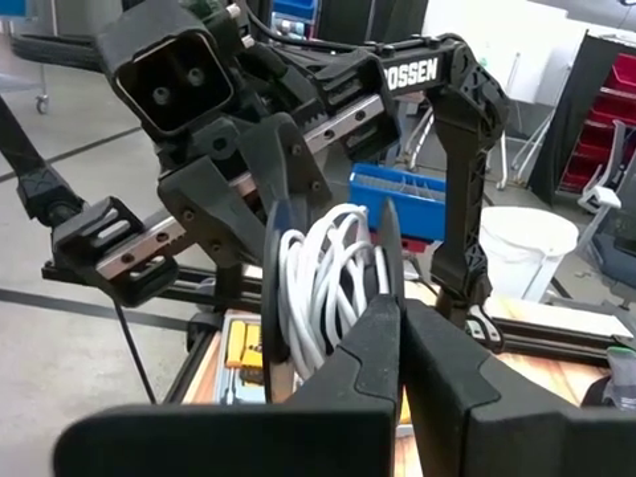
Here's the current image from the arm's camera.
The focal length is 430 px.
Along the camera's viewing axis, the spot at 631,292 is 181 cm out.
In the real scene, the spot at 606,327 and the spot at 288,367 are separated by 87 cm, point to point.
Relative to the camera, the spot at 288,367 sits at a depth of 12 cm.
